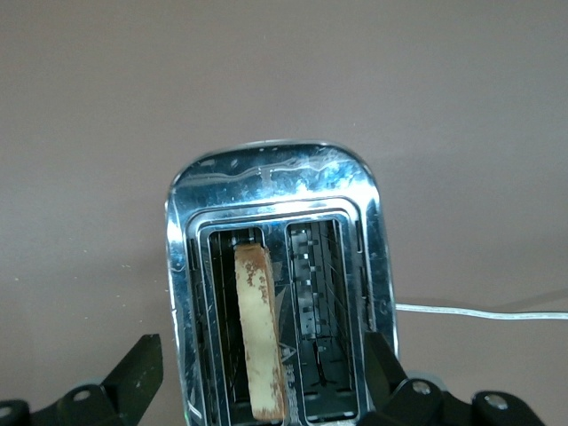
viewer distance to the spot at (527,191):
16.2 in
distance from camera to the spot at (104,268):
16.1 in
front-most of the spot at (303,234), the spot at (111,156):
The spot at (303,234)
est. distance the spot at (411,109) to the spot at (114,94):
14.0 in
